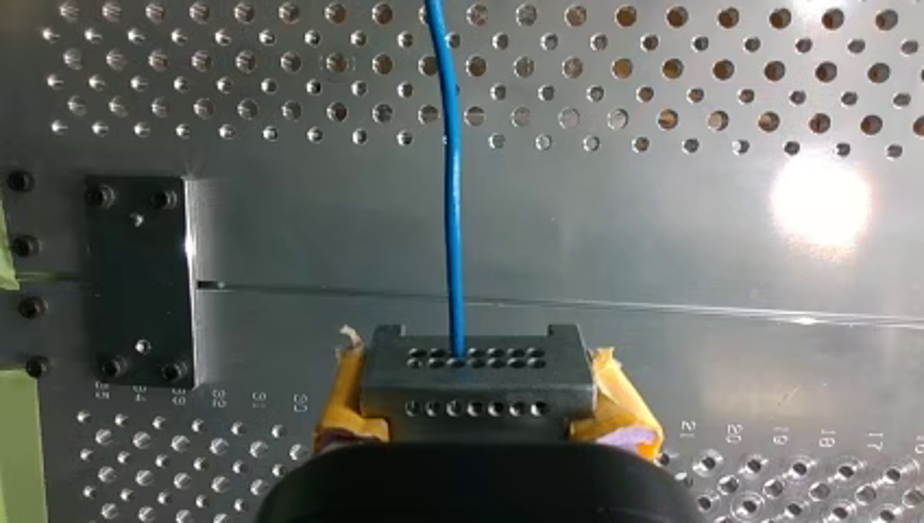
In this image, the depth of the black plate @ (136, 280) is roughly 12 inches.
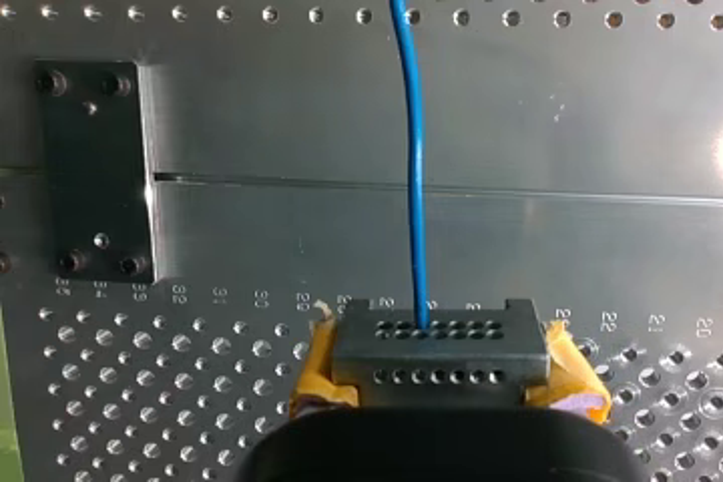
In this image, the depth of the dark plate @ (95, 169) is roughly 11 inches.
